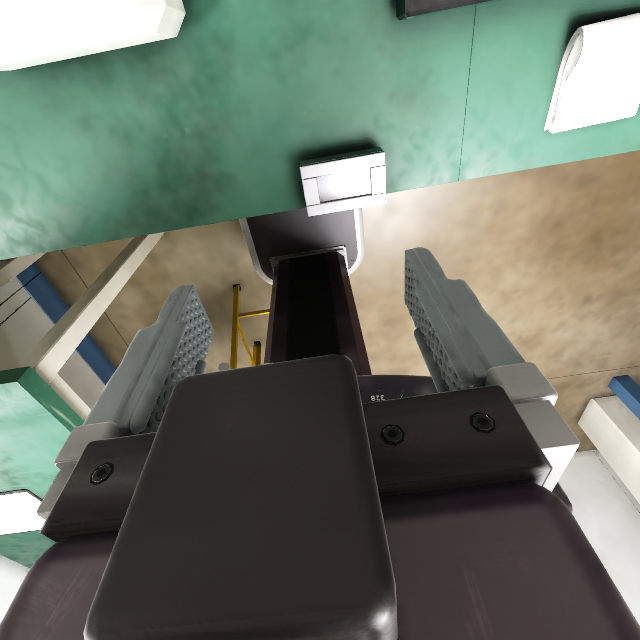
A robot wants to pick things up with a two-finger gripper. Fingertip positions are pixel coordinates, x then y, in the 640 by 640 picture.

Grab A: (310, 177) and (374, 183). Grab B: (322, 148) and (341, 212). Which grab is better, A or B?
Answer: B

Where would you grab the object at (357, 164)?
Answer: [[338, 144], [346, 212]]

